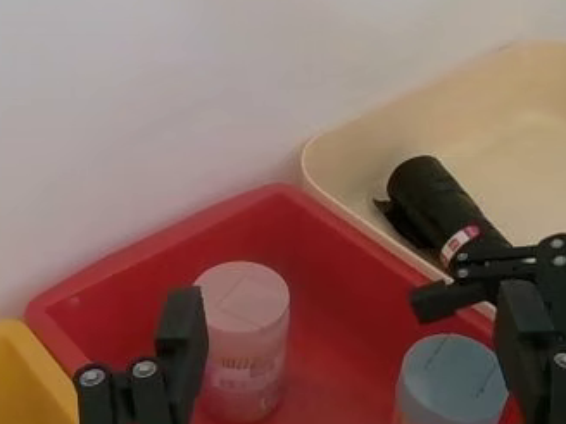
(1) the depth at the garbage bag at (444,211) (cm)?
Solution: 48.6 centimeters
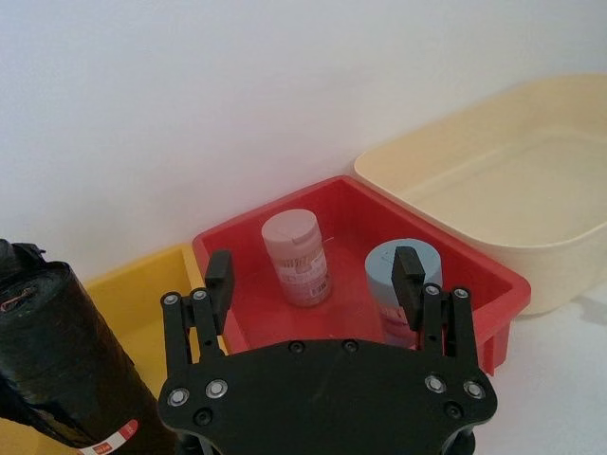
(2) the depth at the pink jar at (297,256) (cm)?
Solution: 32.3 centimeters
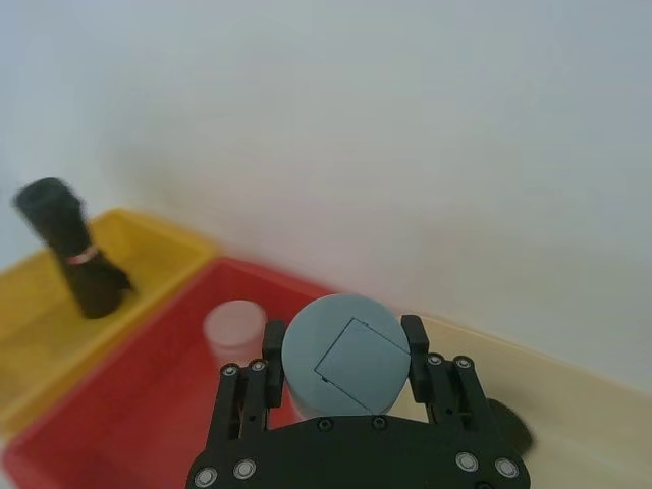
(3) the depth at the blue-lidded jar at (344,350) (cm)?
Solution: 14.3 centimeters
